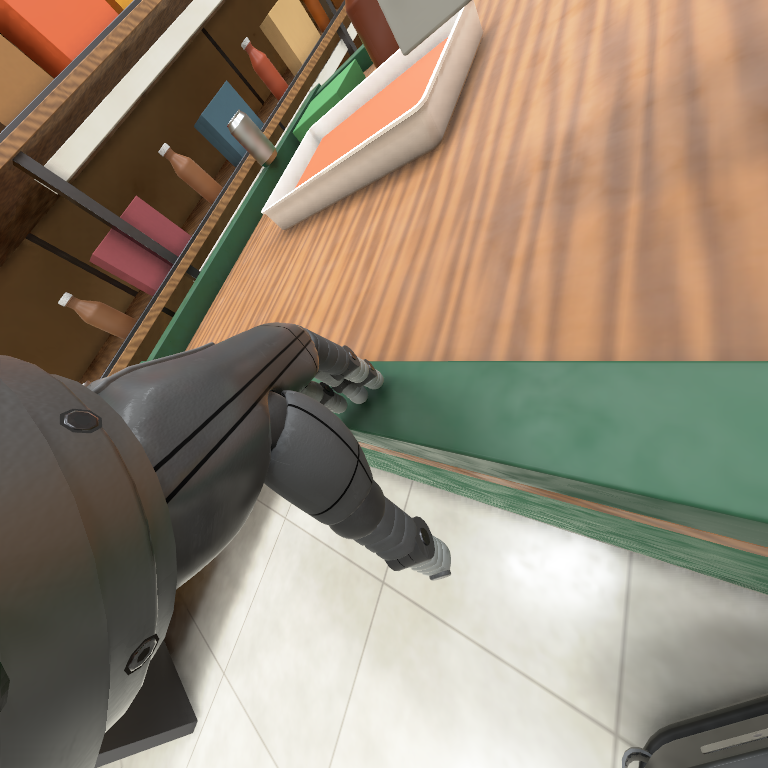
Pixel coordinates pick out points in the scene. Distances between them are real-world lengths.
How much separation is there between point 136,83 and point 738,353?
1628 mm

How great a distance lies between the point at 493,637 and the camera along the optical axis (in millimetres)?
752

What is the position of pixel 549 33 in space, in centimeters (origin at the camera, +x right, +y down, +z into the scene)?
(19.5, -41.4, 35.9)

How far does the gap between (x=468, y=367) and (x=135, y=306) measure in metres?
1.717

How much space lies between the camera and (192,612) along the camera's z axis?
1.488 metres

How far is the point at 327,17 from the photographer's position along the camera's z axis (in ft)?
5.150

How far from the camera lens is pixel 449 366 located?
16.8 cm

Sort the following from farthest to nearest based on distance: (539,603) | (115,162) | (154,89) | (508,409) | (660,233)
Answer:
(154,89) > (115,162) > (539,603) > (660,233) > (508,409)

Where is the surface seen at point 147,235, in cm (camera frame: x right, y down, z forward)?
(-82.3, -51.7, 105.7)

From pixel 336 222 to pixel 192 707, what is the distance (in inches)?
73.77

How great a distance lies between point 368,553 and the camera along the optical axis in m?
1.055

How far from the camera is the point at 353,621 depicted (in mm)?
983

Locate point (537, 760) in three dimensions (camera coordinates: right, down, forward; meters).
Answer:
(0.316, 0.774, 0.625)

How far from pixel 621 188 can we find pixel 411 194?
0.246 m

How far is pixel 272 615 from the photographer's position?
118.9cm

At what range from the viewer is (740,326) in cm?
14.4

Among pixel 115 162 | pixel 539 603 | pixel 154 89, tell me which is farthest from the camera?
pixel 154 89

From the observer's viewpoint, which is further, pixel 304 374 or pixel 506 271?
pixel 506 271

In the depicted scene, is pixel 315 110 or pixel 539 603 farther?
pixel 315 110

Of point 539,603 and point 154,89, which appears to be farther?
point 154,89

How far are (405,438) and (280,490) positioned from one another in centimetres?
9.5

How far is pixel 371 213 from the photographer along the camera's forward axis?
0.439m

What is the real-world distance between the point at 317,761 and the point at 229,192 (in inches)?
75.09
